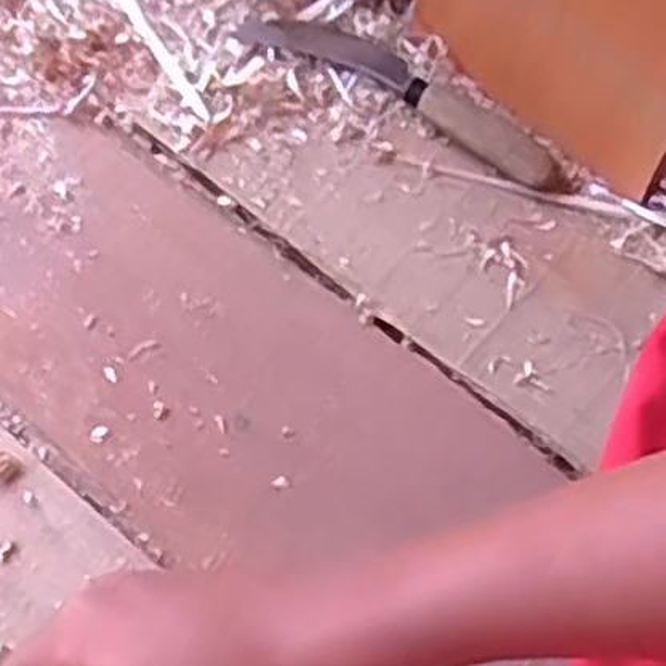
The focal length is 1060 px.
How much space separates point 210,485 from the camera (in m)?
0.543

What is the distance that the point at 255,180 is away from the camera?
62.4cm

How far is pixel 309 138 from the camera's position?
25.08 inches

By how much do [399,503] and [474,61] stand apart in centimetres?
27.1

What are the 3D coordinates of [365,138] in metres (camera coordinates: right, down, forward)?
(0.019, -0.113, 0.638)

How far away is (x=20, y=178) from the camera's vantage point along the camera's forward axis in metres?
0.621

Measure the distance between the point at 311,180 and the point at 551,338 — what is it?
0.543ft

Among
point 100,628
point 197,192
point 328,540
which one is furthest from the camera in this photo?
point 197,192

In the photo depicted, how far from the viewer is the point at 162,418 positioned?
1.825 feet

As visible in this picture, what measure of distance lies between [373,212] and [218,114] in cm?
10.8

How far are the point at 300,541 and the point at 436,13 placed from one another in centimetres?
32.6

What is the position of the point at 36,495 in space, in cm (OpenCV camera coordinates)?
(-15.0, 8.2, 52.7)

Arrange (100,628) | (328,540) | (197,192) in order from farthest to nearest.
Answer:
(197,192) → (328,540) → (100,628)

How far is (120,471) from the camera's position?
0.540 meters

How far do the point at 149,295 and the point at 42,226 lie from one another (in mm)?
77

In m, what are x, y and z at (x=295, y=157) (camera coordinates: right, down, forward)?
(-0.022, -0.101, 0.632)

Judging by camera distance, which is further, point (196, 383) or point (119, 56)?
point (119, 56)

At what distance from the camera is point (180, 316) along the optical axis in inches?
23.02

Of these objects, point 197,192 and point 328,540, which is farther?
point 197,192

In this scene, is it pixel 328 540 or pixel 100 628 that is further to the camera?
pixel 328 540

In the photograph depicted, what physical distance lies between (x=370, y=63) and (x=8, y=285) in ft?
0.818

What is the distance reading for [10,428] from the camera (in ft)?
1.801

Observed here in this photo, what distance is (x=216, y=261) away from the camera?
601mm
